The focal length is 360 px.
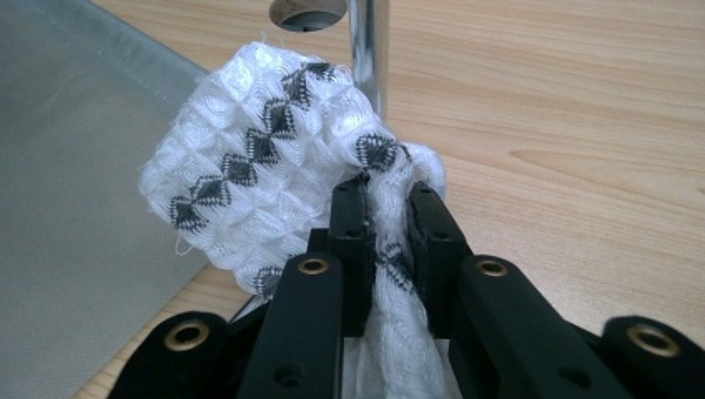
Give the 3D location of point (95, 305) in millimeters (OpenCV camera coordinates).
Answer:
(-95, 39, 133)

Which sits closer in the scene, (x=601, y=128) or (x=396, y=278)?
(x=396, y=278)

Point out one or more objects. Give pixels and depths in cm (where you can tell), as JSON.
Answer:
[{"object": "corner post", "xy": [368, 50]}, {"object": "white woven cloth", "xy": [265, 175], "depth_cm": 11.2}]

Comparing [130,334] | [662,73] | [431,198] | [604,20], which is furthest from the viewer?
[604,20]

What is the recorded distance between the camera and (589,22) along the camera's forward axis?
0.683 ft

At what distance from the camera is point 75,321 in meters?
0.130

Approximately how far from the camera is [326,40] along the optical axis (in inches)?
8.20

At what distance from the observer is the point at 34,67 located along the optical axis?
0.204 meters

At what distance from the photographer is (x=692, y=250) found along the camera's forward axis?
136 millimetres

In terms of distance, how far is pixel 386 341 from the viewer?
7.9 centimetres

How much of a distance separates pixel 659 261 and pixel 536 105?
85 mm

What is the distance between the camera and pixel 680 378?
50mm

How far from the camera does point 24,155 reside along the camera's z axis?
0.171 meters

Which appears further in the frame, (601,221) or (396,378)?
(601,221)

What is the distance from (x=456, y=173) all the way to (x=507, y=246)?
3.8 centimetres

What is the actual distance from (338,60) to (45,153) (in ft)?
0.498

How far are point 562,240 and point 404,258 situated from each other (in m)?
0.085

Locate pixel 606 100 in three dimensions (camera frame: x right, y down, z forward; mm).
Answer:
(126, -49, 176)
